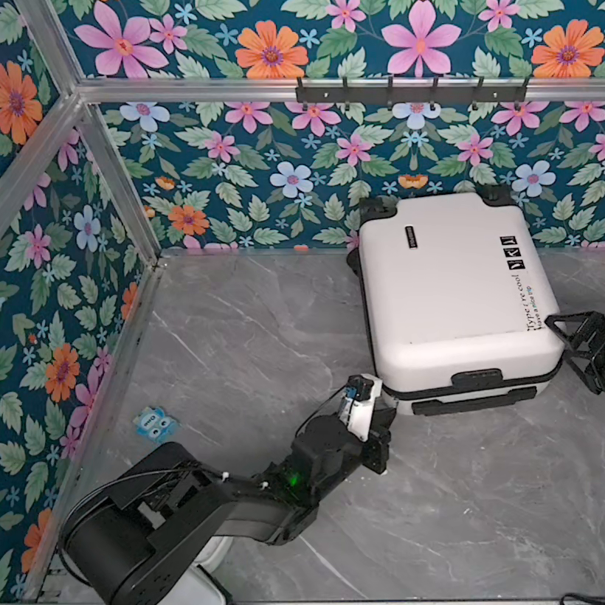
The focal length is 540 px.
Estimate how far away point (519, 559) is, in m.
0.82
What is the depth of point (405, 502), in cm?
87.6
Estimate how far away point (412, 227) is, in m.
0.96
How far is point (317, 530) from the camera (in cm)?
84.9
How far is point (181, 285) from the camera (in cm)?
118.0
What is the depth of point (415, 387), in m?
0.86
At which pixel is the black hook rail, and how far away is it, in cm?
(344, 91), 93.7 cm
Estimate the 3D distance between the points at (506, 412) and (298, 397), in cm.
37.9
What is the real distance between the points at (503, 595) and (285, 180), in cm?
83.9
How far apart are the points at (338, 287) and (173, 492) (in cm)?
69.2
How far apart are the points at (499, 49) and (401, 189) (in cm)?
33.4
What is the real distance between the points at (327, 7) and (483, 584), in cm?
91.2
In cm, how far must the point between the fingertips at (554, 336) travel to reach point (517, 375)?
8.7
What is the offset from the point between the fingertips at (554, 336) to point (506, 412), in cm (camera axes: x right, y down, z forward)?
-5.5, 14.3, 9.9
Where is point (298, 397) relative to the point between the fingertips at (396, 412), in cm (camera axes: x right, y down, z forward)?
-17.7, -0.3, 11.8
